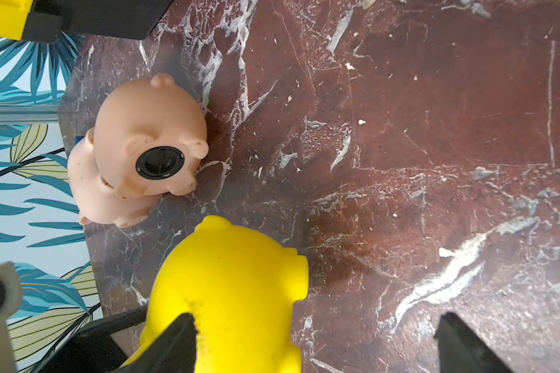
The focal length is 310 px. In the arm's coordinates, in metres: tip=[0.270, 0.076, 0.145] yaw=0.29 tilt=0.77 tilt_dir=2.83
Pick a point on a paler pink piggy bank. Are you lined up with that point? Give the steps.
Paler pink piggy bank: at (151, 129)
Spot straight below the gripper: (449, 225)
Gap right in the image ≈ -0.234 m
Gap up in the image ≈ 0.057 m
Image right, in the arm's axes = (cos(yaw), sin(yaw)) = (cos(0.29), sin(0.29)) = (0.958, 0.286)
Image up, in the arm's axes = (-sin(yaw), cos(yaw)) = (-0.286, 0.958)
Move = gap right * image right + gap up * image up = -0.234 * (0.958, 0.286) + 0.057 * (-0.286, 0.958) = (-0.240, -0.012) m
New position = tip + move = (0.270, 0.076) + (-0.240, -0.012) = (0.030, 0.064) m
Distance to move = sqrt((-0.240)^2 + (-0.012)^2) = 0.240 m
Lined up (within 0.02 m)? 0.240 >= 0.02, so no
